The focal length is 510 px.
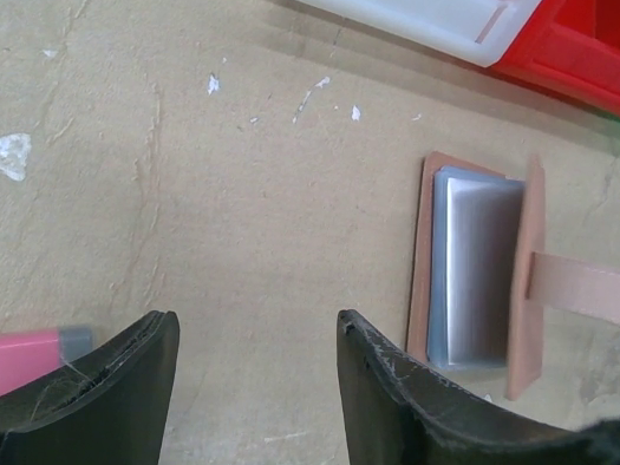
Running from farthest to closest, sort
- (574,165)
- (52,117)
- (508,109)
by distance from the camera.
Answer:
(574,165)
(508,109)
(52,117)

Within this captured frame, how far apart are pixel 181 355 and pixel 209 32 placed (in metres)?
0.137

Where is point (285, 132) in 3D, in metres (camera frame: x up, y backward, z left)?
(0.045, -0.229, 0.012)

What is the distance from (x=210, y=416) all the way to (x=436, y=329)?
4.59 inches

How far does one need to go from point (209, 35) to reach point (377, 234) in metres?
0.118

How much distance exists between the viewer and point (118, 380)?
0.296 feet

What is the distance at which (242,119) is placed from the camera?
22.0 centimetres

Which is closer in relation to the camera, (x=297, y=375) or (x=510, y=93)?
(x=297, y=375)

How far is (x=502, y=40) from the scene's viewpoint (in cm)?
24.1

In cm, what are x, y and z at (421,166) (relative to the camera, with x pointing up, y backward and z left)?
(3.3, -26.3, -5.6)

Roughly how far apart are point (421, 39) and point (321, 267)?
11.3cm

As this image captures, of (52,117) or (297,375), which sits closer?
(52,117)

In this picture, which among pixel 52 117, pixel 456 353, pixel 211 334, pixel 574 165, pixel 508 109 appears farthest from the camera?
pixel 574 165

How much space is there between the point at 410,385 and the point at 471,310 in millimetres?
181

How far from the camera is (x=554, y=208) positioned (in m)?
0.306

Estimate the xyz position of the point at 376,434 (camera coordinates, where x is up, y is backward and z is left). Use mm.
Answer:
(-37, -92, -12)

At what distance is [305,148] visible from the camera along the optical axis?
233 mm

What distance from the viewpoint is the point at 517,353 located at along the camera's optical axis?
0.241m

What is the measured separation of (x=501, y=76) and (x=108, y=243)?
233 millimetres

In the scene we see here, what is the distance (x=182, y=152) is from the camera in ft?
0.678

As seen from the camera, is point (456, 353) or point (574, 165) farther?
point (574, 165)

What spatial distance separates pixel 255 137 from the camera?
22.2 centimetres

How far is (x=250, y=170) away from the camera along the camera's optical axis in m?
0.220
